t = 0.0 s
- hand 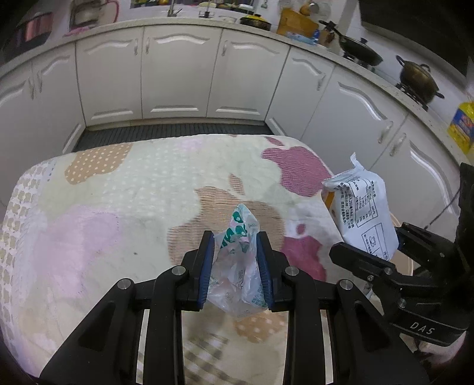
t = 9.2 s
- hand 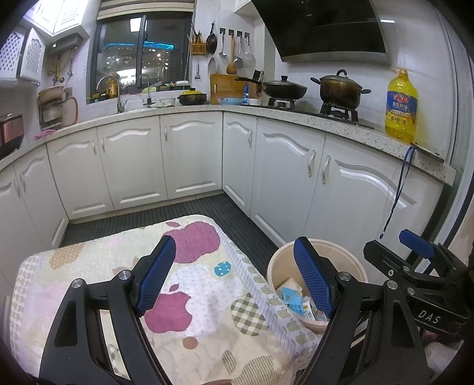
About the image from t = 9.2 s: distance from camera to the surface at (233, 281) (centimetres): 28.9
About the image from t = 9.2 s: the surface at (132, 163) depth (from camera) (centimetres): 113.5
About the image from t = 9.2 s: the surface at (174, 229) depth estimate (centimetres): 39.8
